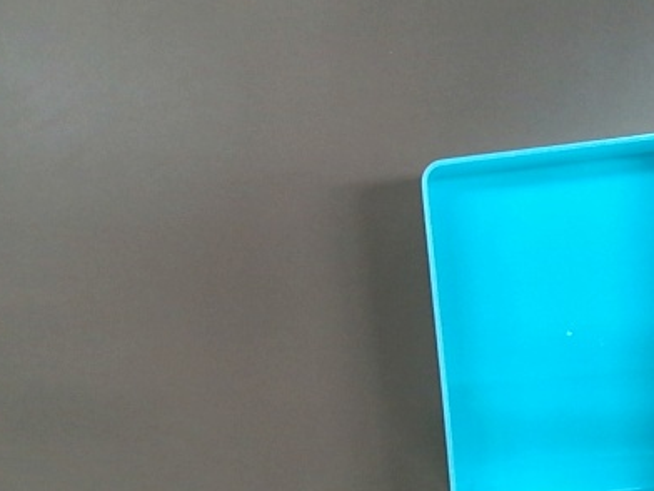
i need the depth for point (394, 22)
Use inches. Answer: 21.3 in
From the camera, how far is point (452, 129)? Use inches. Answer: 21.5 in
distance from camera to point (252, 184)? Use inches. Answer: 22.0 in
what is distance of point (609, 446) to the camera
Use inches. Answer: 22.3 in
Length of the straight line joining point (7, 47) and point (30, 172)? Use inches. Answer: 4.2 in
